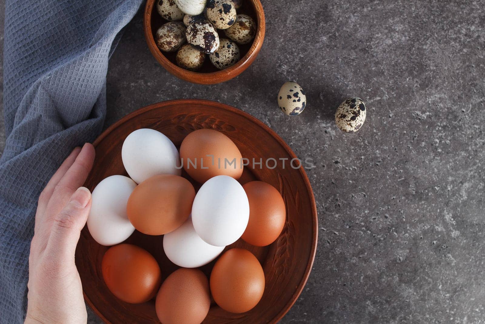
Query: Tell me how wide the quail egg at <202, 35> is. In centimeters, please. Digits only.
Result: 2.4
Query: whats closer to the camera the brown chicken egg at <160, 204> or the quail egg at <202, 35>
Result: brown chicken egg
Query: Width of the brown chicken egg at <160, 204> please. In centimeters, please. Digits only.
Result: 4.3
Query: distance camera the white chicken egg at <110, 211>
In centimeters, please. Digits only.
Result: 34.3
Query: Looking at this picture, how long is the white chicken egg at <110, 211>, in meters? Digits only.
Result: 0.055
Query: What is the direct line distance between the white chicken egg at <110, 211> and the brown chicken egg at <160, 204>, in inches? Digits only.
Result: 1.8
